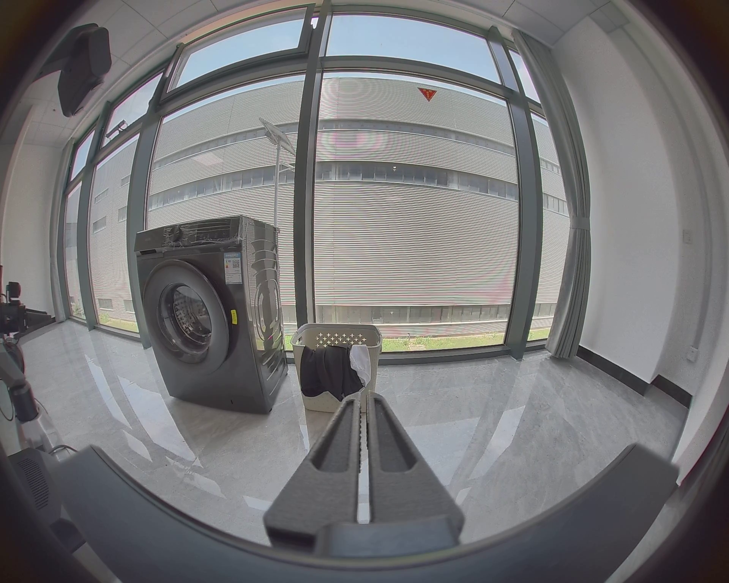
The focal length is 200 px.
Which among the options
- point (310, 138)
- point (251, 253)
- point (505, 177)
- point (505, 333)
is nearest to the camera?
point (251, 253)

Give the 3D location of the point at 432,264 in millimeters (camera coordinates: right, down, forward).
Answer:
(424, -166, 1182)

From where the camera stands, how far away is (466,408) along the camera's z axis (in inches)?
31.60

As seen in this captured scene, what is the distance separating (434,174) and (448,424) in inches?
53.37

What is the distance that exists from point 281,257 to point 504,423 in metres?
1.432

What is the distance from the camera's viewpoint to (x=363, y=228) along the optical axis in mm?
1123

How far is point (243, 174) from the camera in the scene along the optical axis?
1.026 metres

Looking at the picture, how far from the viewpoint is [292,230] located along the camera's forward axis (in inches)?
42.20

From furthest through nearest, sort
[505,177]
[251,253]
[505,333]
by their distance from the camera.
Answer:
[505,333]
[505,177]
[251,253]

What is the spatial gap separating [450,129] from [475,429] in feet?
5.567

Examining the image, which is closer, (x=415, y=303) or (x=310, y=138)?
(x=310, y=138)

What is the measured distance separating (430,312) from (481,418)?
2.261 ft

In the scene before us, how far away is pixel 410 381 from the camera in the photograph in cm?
105.5

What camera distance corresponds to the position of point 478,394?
893mm

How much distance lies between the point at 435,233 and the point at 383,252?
345 mm

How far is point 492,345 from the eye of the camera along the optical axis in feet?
4.342

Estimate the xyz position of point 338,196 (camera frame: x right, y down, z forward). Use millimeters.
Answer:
(-145, -553, 1078)

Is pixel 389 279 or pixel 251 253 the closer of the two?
pixel 251 253

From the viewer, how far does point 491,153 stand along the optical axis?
3.433 ft

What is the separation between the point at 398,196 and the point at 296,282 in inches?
30.32

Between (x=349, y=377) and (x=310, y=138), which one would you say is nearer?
(x=349, y=377)

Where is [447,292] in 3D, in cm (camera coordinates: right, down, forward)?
(54.1, 0.6, 122.0)

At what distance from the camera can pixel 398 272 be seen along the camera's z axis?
1180 mm
